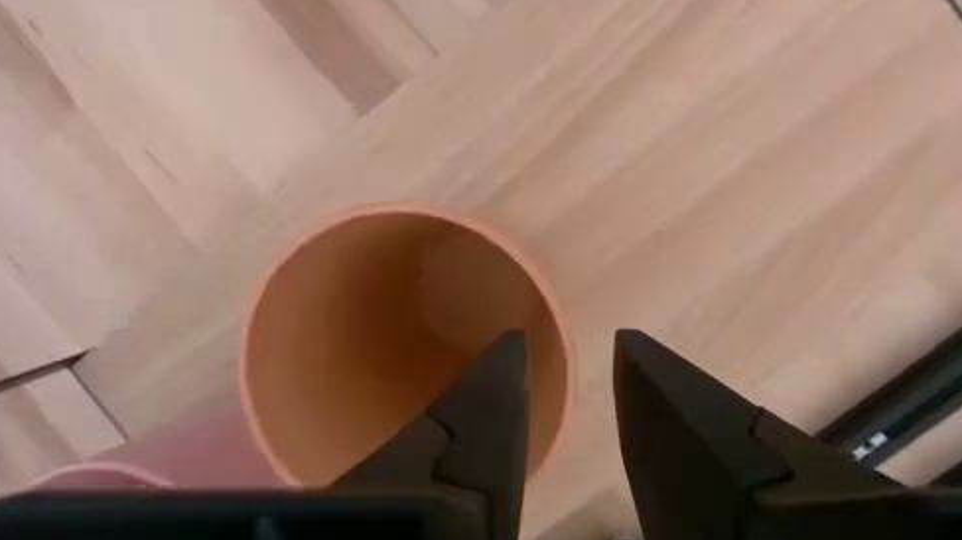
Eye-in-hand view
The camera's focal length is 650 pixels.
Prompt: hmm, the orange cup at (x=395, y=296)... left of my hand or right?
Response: Left for the orange cup at (x=395, y=296).

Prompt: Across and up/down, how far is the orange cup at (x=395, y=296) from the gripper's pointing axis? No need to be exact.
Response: Move the gripper 6 centimetres left and 5 centimetres down.

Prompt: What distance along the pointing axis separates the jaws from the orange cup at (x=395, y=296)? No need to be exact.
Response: It's 14 centimetres.

